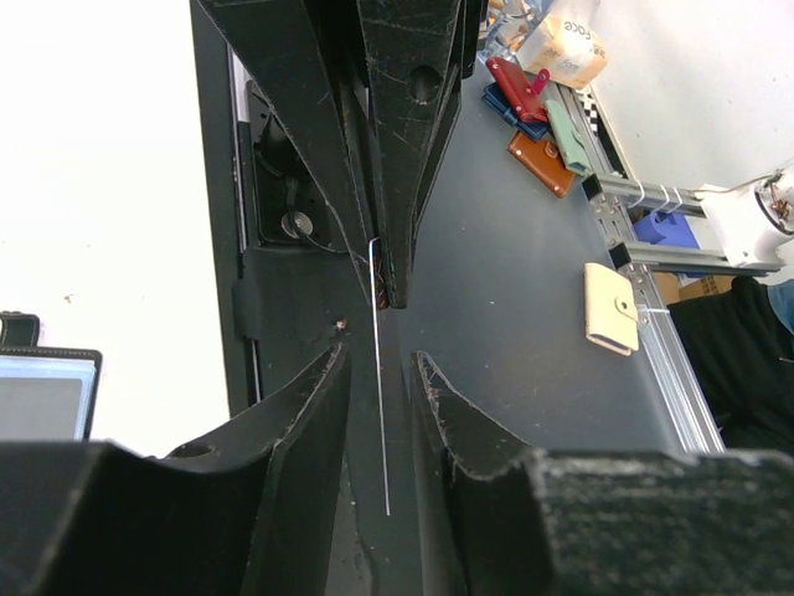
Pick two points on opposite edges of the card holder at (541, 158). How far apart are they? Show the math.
Real span ≈ 11.0 cm
Edge pixels: (516, 133), (573, 185)
Span in pixels = √((573 − 516)² + (185 − 133)²) = 77 px
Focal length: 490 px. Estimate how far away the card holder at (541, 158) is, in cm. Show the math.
Depth = focal length × real span / span in pixels = 490 × 11.0 / 77 = 70.0 cm
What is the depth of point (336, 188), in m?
0.14
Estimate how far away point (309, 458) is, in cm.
8.8
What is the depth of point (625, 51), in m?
2.35
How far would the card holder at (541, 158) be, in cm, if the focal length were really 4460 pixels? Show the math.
Depth = focal length × real span / span in pixels = 4460 × 11.0 / 77 = 637.1 cm
